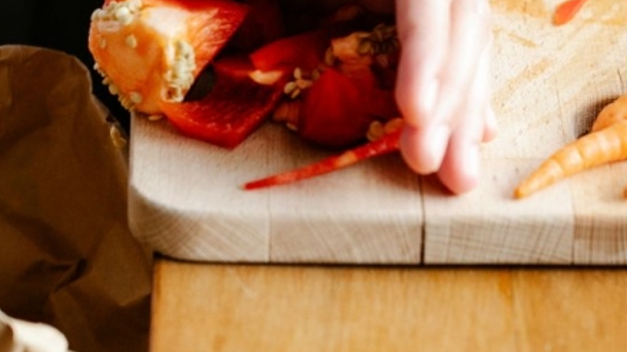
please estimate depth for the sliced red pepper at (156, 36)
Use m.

0.759 meters

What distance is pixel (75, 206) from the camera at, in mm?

818 millimeters

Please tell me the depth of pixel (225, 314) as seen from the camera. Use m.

0.732 meters

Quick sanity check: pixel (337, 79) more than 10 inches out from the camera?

Yes

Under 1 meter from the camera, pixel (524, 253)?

Yes

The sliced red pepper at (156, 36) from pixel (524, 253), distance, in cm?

16.1 centimeters

